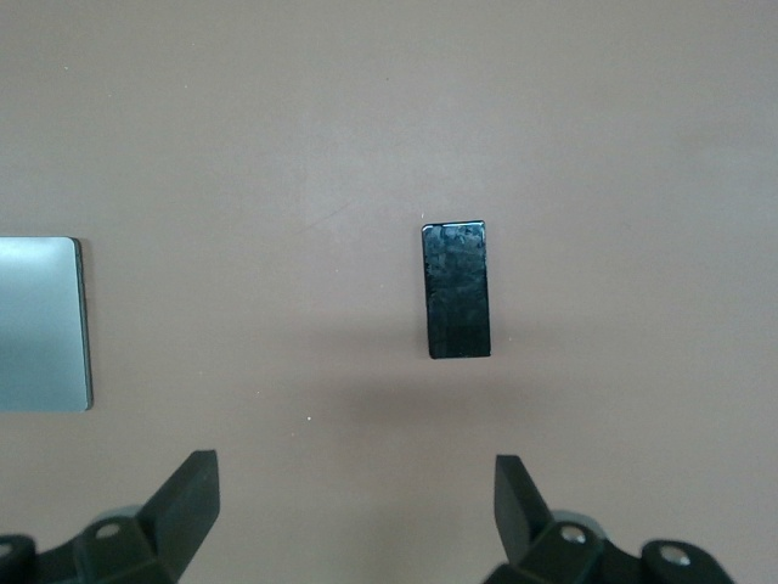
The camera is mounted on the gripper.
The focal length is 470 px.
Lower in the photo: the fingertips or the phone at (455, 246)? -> The fingertips are lower in the photo.
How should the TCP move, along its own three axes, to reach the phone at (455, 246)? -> You'd move 86 millimeters to the right, 70 millimeters up and 378 millimeters forward.
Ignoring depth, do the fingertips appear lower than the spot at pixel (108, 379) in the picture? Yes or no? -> Yes.
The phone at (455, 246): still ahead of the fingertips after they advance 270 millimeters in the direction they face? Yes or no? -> yes
